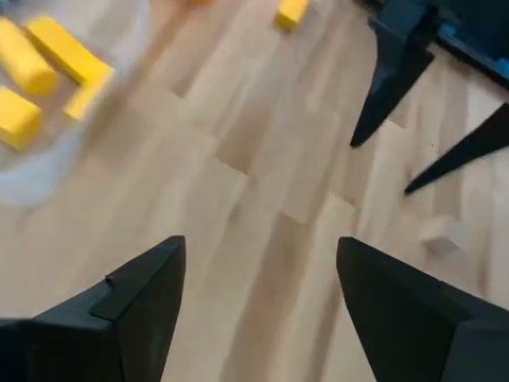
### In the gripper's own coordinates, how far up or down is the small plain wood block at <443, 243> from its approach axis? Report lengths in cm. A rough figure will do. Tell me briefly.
Move the gripper 12 centimetres down.

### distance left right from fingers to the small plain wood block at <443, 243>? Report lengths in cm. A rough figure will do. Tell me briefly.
It's 21 centimetres to the right.

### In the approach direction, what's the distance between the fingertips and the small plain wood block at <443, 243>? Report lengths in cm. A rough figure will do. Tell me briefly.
23 centimetres in the pointing direction.

